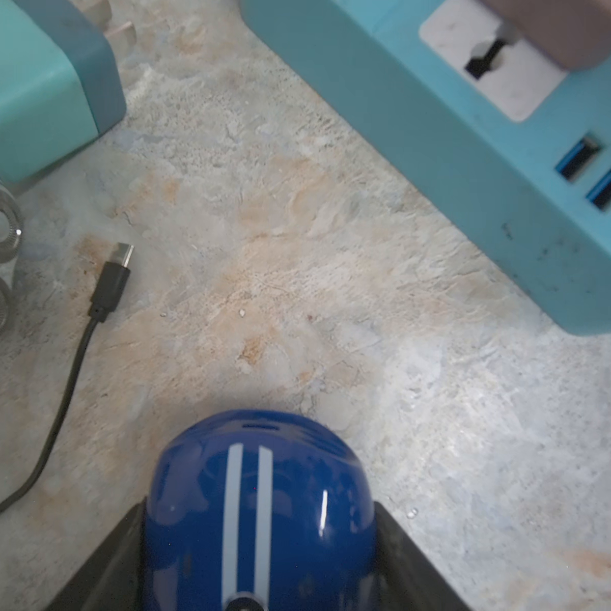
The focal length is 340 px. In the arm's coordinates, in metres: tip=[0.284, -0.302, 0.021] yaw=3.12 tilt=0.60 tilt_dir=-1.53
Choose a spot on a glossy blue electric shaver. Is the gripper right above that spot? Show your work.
Glossy blue electric shaver: pixel (261, 503)
Going straight down, the gripper lands at: (260, 514)
Gap right in the image ≈ 0.002 m
Gap up in the image ≈ 0.012 m
Image right, in the arm's axes = (cos(yaw), sin(yaw)) = (cos(3.12), sin(3.12)) = (-1.000, 0.022)
Image up, in the arm's axes = (-sin(yaw), cos(yaw)) = (-0.022, -1.000)
Move = gap right * image right + gap up * image up = 0.002 * (-1.000, 0.022) + 0.012 * (-0.022, -1.000) = (-0.002, -0.012) m
Target = tip + move = (0.284, -0.302) + (-0.002, -0.012) = (0.282, -0.314) m
Length of the move = sqrt((-0.002)^2 + (-0.012)^2) = 0.012 m
Lined up (within 0.02 m)? 0.012 < 0.02, so yes
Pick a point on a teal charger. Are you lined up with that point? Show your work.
Teal charger: pixel (7, 79)
Going straight down, the gripper lands at: (260, 514)
Gap right in the image ≈ -0.063 m
Gap up in the image ≈ 0.108 m
Image right, in the arm's axes = (cos(yaw), sin(yaw)) = (cos(3.12), sin(3.12)) = (-1.000, 0.022)
Image up, in the arm's axes = (-sin(yaw), cos(yaw)) = (-0.022, -1.000)
Move = gap right * image right + gap up * image up = -0.063 * (-1.000, 0.022) + 0.108 * (-0.022, -1.000) = (0.061, -0.109) m
Target = tip + move = (0.284, -0.302) + (0.061, -0.109) = (0.345, -0.411) m
Length of the move = sqrt(0.061^2 + (-0.109)^2) = 0.125 m
Lined up (within 0.02 m)? 0.125 >= 0.02, so no
